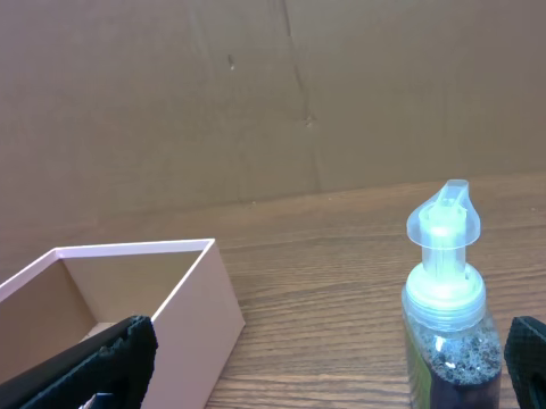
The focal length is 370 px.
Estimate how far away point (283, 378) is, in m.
0.309
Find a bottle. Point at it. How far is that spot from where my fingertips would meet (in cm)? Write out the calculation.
Where the fingertips would meet: pixel (324, 338), depth ≈ 9.5 cm
Bottle: pixel (451, 340), depth ≈ 18.9 cm
Forward = object depth - fingertip depth = 18.9 - 9.5 = 9.4 cm
Right of the fingertips ≈ 6.5 cm
Down from the fingertips ≈ 3.6 cm
Straight-line distance = sqrt(forward^2 + right^2 + down^2) = sqrt(9.4^2 + 6.5^2 + 3.6^2) = 12.0 cm
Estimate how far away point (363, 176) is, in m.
0.620
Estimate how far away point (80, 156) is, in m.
0.662
